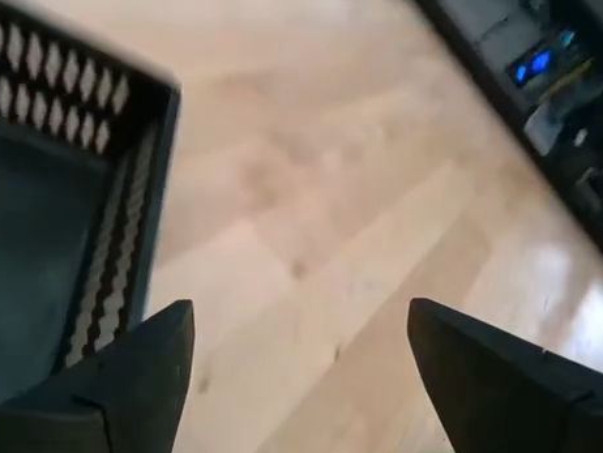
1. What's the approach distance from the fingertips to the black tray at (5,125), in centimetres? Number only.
9.4
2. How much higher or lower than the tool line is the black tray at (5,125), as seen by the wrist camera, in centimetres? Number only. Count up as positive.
3.9
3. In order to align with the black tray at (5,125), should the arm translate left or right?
left
